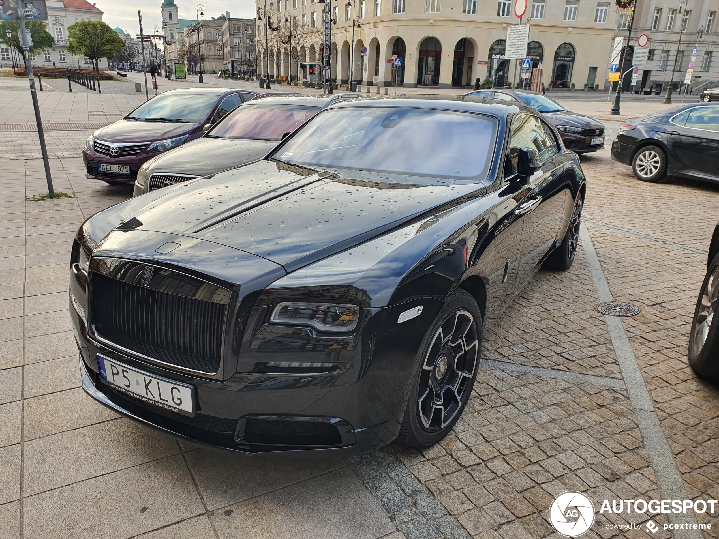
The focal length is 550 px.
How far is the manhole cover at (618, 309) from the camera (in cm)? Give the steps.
Endpoints: (597, 307), (639, 311)
Actual size ~ 37.9 cm
Apparent size = sqrt((639 - 597)**2 + (311 - 307)**2) = 42 px
Distance from the camera = focal length * actual size / apparent size = 550 * 37.9 / 42 = 496.3 cm
